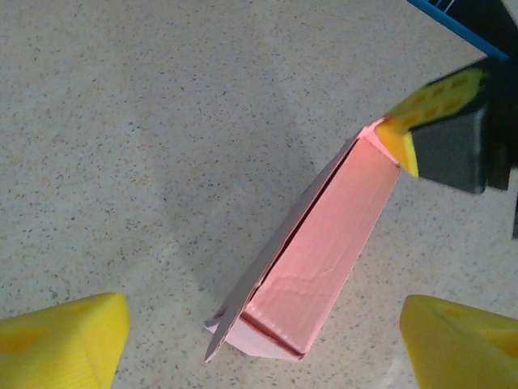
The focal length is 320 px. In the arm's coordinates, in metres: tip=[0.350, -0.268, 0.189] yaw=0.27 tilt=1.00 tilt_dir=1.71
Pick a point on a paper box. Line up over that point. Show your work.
Paper box: pixel (272, 316)
Where the gripper would land: (218, 346)
Offset right in the picture ≈ 0.019 m
Offset up in the picture ≈ 0.007 m
Picture right, in the arm's axes = (cos(yaw), sin(yaw)) = (cos(0.27), sin(0.27)) = (0.964, 0.267)
Picture up, in the arm's axes = (-sin(yaw), cos(yaw)) = (-0.267, 0.964)
Move = offset right × picture right + offset up × picture up = 0.019 × (0.964, 0.267) + 0.007 × (-0.267, 0.964) = (0.016, 0.012) m
New position = tip + move = (0.350, -0.268) + (0.016, 0.012) = (0.366, -0.256) m
Distance to move = √(0.016² + 0.012²) = 0.02000 m
Lined up before moving (within 0.02 m)? 0.02000 ≥ 0.02, so no
